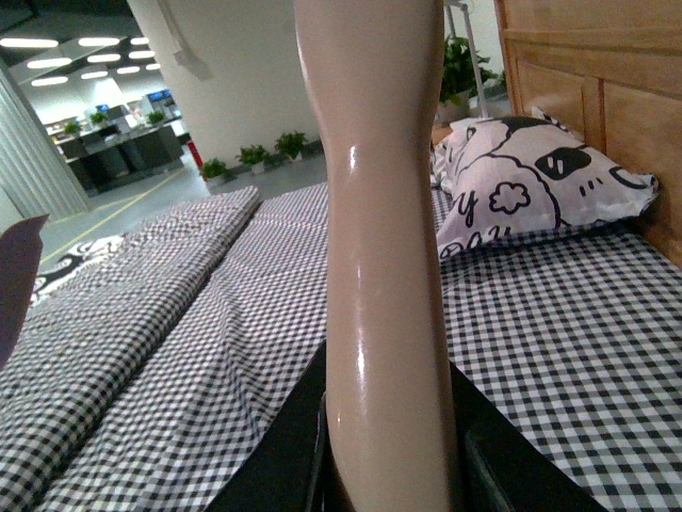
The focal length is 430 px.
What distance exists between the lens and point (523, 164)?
2.546 ft

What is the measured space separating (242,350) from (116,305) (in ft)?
1.44

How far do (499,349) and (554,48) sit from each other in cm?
71.8

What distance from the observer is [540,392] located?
0.53 meters

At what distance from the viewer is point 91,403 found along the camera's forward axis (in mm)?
761

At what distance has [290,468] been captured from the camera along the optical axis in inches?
2.56

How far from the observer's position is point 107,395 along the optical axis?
0.80 meters

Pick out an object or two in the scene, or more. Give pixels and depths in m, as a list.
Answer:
- brush [383,244]: 0.085 m

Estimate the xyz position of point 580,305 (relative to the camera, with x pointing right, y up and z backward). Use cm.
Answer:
(36.1, -6.7, -63.6)

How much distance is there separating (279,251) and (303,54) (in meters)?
1.11

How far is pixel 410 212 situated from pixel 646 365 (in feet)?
1.87

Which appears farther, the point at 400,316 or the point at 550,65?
the point at 550,65

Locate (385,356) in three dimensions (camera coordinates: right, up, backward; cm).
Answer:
(0.8, -1.7, -7.5)

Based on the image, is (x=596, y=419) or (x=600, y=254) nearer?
(x=596, y=419)

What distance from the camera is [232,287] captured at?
1096 millimetres

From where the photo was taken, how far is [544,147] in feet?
2.59

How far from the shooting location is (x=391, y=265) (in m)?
0.08

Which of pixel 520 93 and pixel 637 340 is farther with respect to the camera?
pixel 520 93
